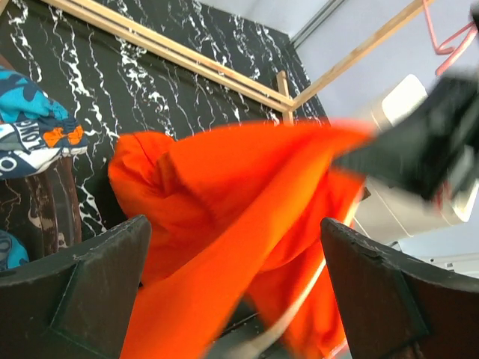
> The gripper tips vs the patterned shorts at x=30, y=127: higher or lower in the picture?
lower
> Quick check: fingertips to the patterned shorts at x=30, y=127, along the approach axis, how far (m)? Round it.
0.11
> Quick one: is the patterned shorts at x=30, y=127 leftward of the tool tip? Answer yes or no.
yes
